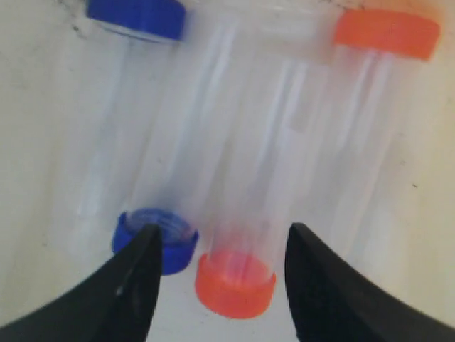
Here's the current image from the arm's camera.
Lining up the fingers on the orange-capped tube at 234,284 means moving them 0.4 centimeters right and 3.0 centimeters down.
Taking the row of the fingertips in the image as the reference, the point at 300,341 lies below it.
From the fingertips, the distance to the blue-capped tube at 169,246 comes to 3.3 centimeters.
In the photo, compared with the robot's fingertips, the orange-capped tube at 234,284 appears lower.
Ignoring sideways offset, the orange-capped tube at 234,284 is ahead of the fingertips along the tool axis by 1.8 centimeters.
